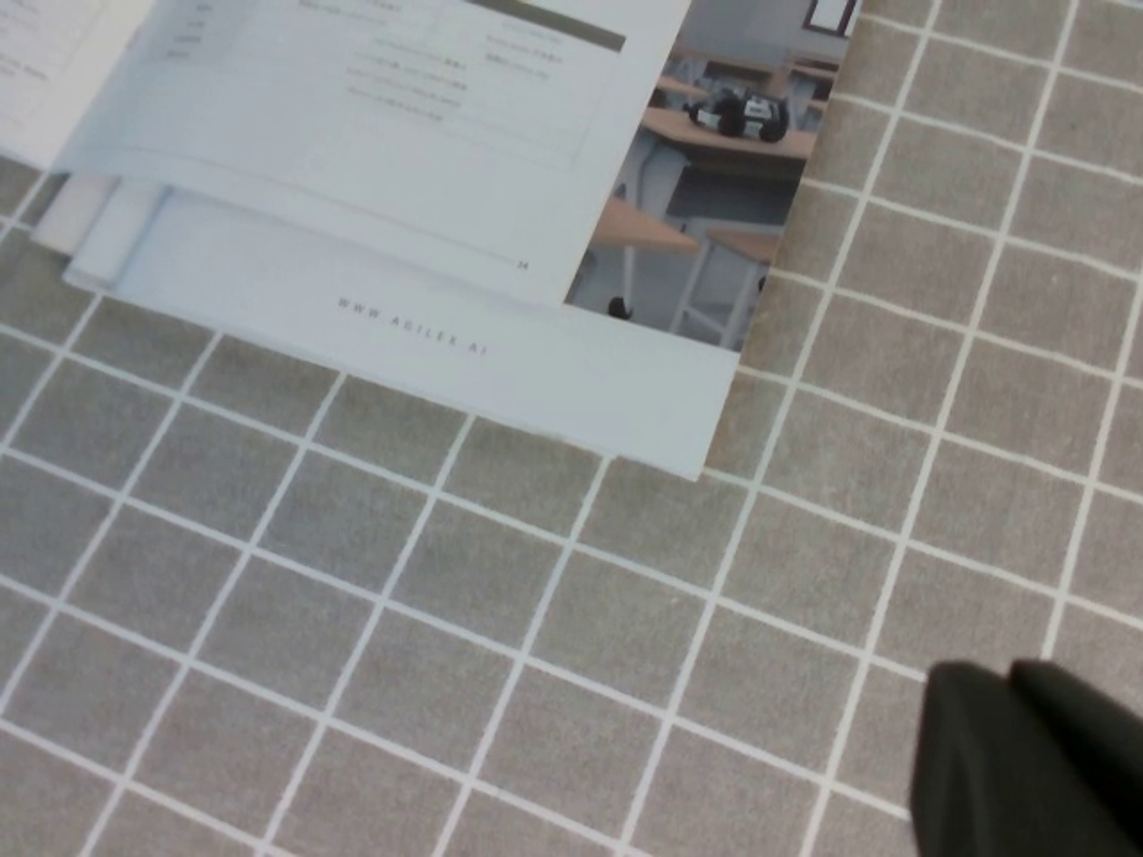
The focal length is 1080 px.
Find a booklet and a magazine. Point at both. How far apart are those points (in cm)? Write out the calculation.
Booklet: pixel (429, 331), depth ≈ 36.6 cm
Magazine: pixel (715, 199), depth ≈ 37.7 cm
Gap across the image ≈ 10.9 cm
Depth gap = 37.7 − 36.6 = 1.1 cm
Distance = √(gap across the image² + depth gap²) = √(10.9² + 1.1²) = 11.0 cm
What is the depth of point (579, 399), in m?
0.35
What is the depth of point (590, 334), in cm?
36.1
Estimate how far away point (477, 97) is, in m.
0.39
